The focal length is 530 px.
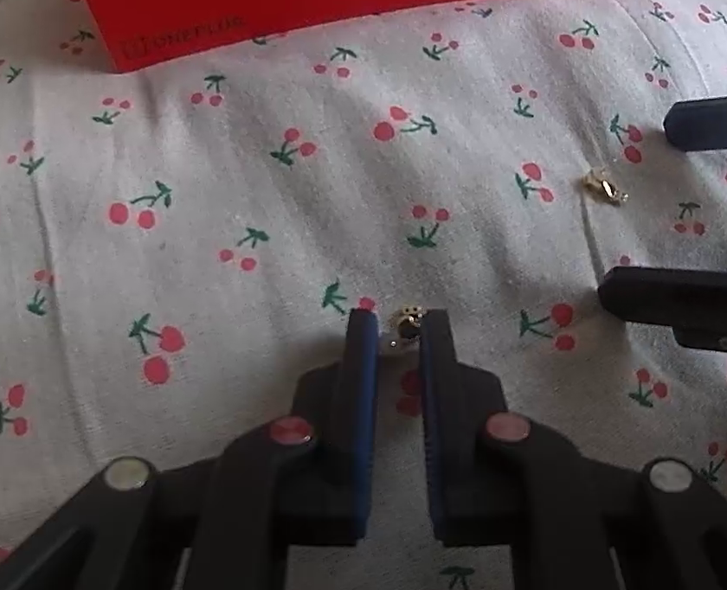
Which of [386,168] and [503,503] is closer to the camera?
[503,503]

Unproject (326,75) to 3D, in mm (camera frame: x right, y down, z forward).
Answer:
(-12, -65, 150)

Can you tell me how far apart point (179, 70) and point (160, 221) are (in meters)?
0.05

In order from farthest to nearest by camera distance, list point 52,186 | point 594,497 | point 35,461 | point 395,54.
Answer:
point 395,54 → point 52,186 → point 35,461 → point 594,497

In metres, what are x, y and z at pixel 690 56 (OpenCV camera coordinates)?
(0.127, -0.087, 0.163)

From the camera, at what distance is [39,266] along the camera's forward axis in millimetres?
125

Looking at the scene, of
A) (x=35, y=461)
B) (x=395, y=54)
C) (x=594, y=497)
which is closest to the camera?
(x=594, y=497)

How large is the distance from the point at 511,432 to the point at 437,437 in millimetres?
12

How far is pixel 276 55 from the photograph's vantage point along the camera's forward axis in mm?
152

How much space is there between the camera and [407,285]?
0.13m

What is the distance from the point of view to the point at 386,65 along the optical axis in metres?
0.15

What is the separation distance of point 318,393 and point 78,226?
0.08 metres

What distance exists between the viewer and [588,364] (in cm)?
12.4

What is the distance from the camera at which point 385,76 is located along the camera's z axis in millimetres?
152

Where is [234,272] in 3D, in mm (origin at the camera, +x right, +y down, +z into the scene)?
(-33, -5, 132)

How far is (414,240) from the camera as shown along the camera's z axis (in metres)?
0.14

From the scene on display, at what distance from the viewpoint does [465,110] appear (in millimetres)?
153

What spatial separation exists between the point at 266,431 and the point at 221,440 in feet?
0.12

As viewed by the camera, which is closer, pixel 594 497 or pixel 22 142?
pixel 594 497

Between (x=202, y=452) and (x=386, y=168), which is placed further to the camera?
(x=386, y=168)

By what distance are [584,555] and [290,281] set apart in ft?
0.31

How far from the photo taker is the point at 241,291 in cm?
13.1

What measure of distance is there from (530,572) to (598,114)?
145 mm
